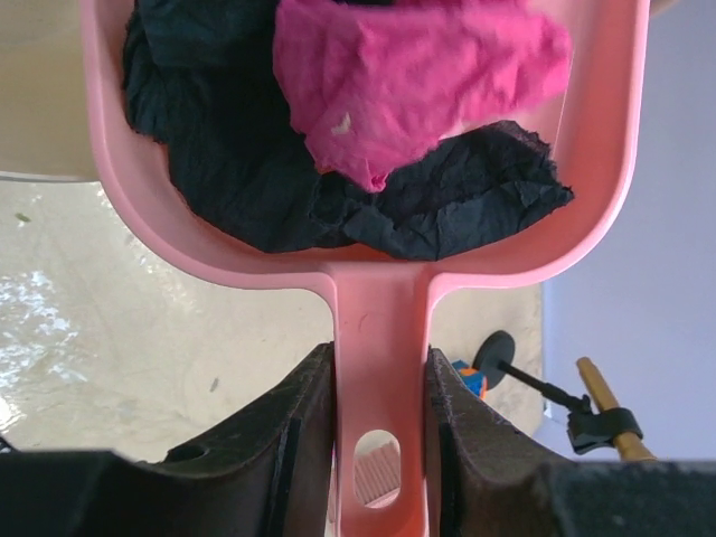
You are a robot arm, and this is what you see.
- how far away is point 613,210 from point 323,391
A. 54 millimetres B. 87 millimetres C. 34 millimetres
- B.
- the depth at point 544,223?
A. 43 millimetres B. 76 millimetres C. 136 millimetres
- C.
- What's the camera's distance to point 323,391?
A. 109 millimetres B. 32 millimetres C. 59 millimetres D. 203 millimetres
- A.
